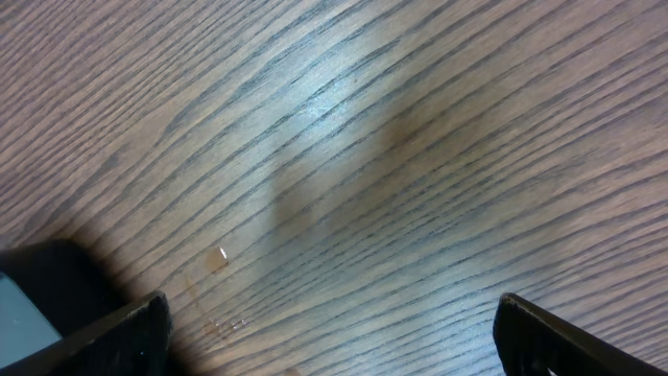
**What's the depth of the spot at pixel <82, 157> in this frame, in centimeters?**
18

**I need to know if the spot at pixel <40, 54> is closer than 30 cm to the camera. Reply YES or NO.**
YES.

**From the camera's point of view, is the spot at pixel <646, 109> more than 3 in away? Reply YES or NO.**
YES.

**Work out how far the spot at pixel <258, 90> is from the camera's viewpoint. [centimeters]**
16

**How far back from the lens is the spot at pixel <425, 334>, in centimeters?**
18

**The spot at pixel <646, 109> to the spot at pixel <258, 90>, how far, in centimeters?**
17

